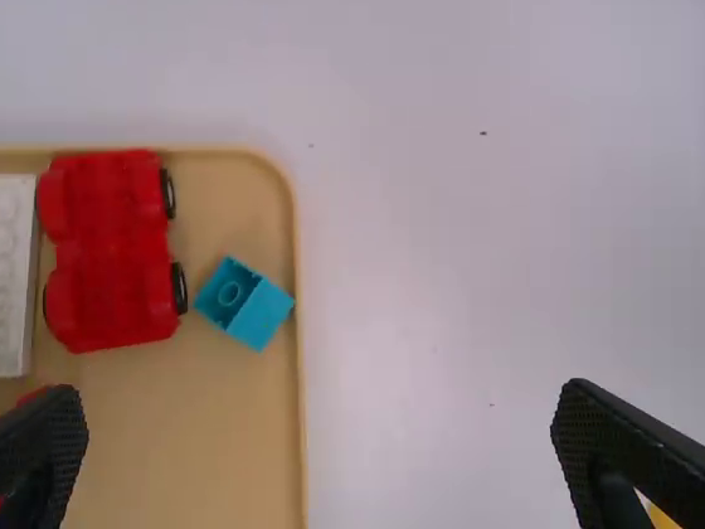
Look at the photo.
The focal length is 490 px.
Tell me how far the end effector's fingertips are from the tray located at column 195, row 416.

0.180 m.

